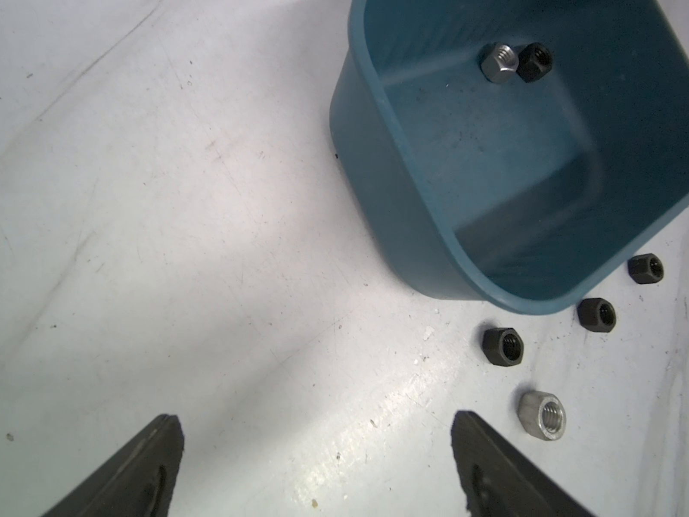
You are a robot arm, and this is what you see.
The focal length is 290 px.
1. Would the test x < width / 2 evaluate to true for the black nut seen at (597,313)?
no
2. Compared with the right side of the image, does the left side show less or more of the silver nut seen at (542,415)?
less
